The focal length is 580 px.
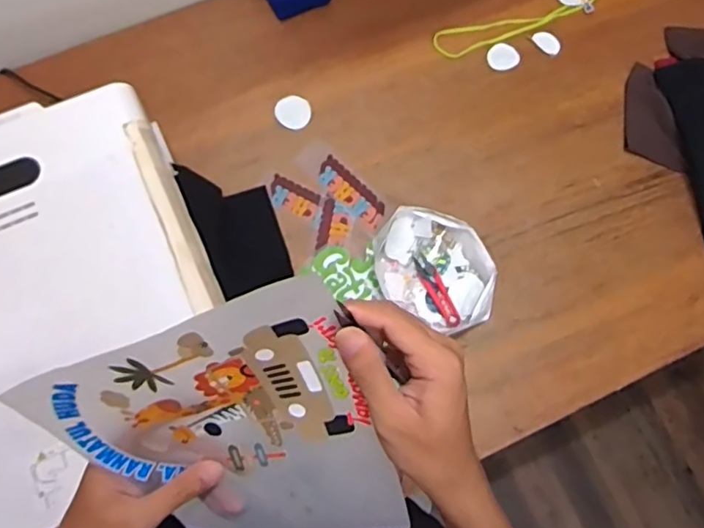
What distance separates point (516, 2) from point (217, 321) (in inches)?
38.50

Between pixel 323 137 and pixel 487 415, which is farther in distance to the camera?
pixel 323 137

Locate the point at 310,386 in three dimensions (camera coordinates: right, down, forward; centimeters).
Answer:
(-2.6, 7.6, 36.2)

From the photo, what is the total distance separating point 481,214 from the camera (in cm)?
93.0

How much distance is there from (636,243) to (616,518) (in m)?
0.997

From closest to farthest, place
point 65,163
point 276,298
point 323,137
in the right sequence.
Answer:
point 276,298 < point 65,163 < point 323,137

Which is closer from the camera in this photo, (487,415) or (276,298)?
(276,298)

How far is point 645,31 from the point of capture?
104.0 centimetres

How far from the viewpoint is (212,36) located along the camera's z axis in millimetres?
1023

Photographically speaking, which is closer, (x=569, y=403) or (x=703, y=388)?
(x=569, y=403)

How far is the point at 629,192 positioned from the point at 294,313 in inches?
31.39

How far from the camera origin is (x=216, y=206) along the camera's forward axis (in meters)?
0.901

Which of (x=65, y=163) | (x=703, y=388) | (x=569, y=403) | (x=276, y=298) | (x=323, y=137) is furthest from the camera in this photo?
(x=703, y=388)

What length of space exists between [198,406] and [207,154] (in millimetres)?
647

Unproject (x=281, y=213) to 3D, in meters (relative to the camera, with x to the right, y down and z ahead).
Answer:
(-0.113, -0.081, 0.923)

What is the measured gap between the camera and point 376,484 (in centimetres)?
38.1

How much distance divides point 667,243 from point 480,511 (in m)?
0.715

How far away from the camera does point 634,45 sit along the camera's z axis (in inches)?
40.44

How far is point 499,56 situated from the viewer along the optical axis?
1020 millimetres

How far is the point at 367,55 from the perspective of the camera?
1.019 metres

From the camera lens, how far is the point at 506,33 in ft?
3.389

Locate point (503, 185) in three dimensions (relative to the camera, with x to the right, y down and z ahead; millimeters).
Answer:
(247, -128, 948)

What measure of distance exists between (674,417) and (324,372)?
1.569 meters
